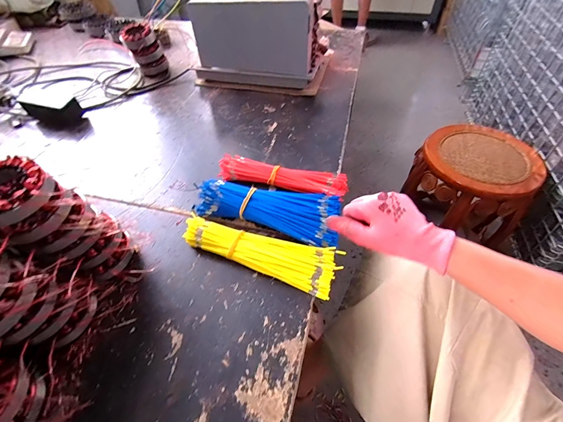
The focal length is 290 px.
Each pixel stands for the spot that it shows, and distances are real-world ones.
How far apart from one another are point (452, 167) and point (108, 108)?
0.958 meters

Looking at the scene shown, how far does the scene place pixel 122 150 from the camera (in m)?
0.645

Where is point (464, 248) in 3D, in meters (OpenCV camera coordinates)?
(0.211, 0.043, 0.332)

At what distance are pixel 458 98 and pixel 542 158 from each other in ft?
3.371

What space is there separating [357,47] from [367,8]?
1646mm

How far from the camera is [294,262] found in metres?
0.419

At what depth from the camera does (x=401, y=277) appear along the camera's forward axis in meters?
0.438

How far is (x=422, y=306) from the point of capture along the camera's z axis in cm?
40.6

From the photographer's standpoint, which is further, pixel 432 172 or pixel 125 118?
pixel 432 172

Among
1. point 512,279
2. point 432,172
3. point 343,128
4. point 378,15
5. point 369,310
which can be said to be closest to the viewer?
point 512,279

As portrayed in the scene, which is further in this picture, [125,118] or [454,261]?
[125,118]

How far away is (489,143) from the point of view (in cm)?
88.2

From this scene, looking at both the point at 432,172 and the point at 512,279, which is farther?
the point at 432,172

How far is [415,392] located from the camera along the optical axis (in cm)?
38.4

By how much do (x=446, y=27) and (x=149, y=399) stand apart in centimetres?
273.7

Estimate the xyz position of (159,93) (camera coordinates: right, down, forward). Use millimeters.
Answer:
(-338, -325, 796)

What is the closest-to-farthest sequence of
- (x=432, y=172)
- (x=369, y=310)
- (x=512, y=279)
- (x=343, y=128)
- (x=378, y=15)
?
1. (x=512, y=279)
2. (x=369, y=310)
3. (x=343, y=128)
4. (x=432, y=172)
5. (x=378, y=15)

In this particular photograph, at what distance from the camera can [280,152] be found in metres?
0.610

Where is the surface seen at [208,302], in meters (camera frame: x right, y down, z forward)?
(-0.104, 0.130, 0.409)

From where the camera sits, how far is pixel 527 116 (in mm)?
939

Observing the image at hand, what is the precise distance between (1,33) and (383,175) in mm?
1507

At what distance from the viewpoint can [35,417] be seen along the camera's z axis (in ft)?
1.043

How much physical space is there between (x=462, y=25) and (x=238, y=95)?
192.3 cm
